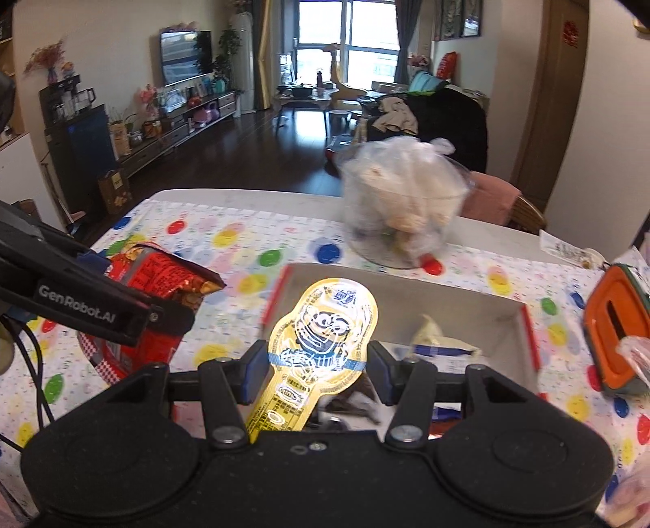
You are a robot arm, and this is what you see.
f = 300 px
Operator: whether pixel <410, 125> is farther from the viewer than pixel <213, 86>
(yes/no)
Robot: no
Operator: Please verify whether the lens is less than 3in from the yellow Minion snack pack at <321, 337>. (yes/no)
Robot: no
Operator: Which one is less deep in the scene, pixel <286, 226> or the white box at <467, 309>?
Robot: the white box at <467, 309>
